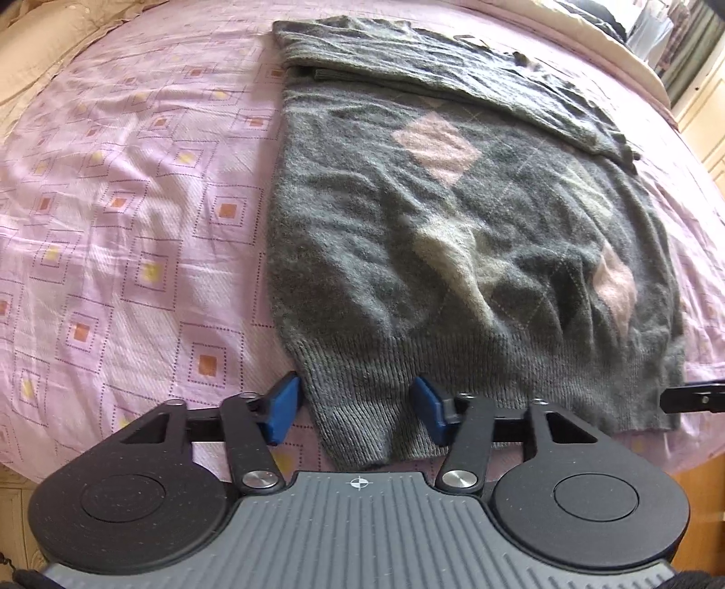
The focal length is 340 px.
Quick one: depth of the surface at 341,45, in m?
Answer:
about 0.252 m
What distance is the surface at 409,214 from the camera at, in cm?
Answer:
about 17.6 cm
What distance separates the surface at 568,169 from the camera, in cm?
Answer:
about 23.0 cm
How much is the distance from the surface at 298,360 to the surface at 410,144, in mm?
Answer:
about 154 mm
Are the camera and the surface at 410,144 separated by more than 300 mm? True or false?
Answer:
false
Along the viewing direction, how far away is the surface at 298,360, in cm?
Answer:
about 14.0 cm
